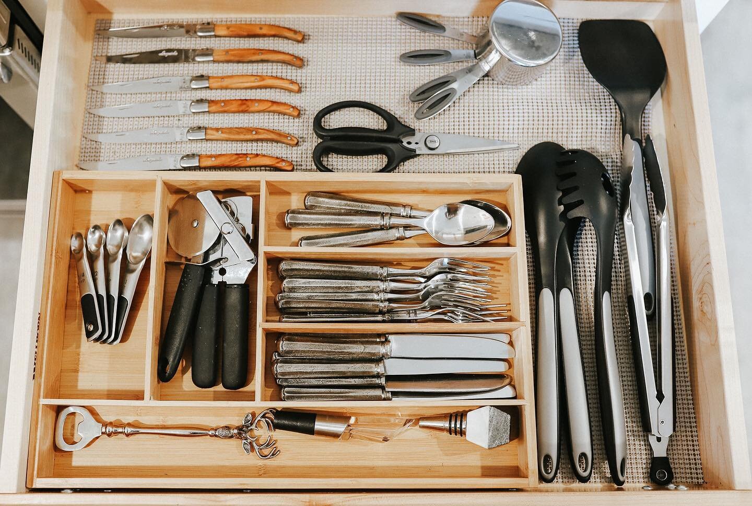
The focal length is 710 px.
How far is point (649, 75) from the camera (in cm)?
76.0
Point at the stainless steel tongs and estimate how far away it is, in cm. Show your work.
Location: (639, 328)
Edges: (648, 136), (663, 482)
Apparent size = √((663 − 648)² + (482 − 136)²) = 346 px
Physical size ≈ 33.8 cm
Depth = focal length × physical size / apparent size = 710 × 33.8 / 346 = 69.4 cm
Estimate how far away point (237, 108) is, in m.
0.766
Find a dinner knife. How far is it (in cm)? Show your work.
Location: (394, 347)
Edges: (277, 347), (511, 347)
Apparent size = 511 − 277 = 234 px
Physical size ≈ 23.1 cm
Depth = focal length × physical size / apparent size = 710 × 23.1 / 234 = 70.1 cm
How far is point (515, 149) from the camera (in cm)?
76.1
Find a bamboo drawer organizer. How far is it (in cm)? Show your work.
Location: (190, 404)
Edges: (40, 344), (529, 344)
Apparent size = 529 − 40 = 489 px
Physical size ≈ 48.3 cm
Depth = focal length × physical size / apparent size = 710 × 48.3 / 489 = 70.1 cm
